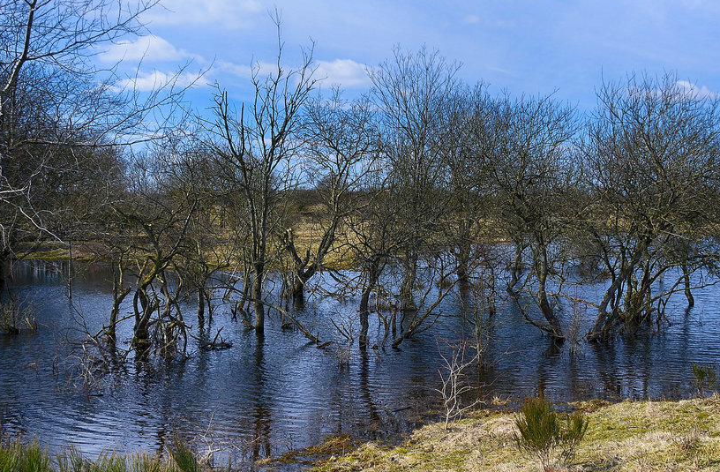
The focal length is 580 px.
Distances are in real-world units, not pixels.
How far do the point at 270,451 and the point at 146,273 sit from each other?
9.06 m

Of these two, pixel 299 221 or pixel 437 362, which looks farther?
pixel 299 221

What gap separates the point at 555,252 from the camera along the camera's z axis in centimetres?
1912

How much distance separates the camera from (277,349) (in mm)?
17076

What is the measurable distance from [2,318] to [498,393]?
15524 millimetres

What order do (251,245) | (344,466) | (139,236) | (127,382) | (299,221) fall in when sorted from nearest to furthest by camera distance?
1. (344,466)
2. (127,382)
3. (139,236)
4. (251,245)
5. (299,221)

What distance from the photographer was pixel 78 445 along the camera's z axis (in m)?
9.44

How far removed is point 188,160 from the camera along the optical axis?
18.3 meters

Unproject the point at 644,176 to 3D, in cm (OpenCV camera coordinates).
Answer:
(745, -154, 1492)

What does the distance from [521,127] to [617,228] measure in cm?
774

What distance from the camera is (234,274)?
29.8m

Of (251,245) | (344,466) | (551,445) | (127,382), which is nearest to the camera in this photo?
(551,445)

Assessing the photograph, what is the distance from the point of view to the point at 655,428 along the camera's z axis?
26.6 ft

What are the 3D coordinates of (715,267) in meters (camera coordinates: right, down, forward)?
(9.35, 0.84, 14.88)

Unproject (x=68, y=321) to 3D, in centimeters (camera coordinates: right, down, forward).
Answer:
(-1006, 297, 2078)

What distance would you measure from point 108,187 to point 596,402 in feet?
34.5

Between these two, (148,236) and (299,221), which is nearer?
(148,236)

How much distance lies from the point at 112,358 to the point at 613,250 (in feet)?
44.3

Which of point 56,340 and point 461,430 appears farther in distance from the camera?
point 56,340

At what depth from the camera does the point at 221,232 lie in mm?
23029

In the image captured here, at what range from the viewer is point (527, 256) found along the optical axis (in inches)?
660

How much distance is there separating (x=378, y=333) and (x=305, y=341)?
2.32 meters

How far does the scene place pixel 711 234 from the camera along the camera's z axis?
1481 centimetres
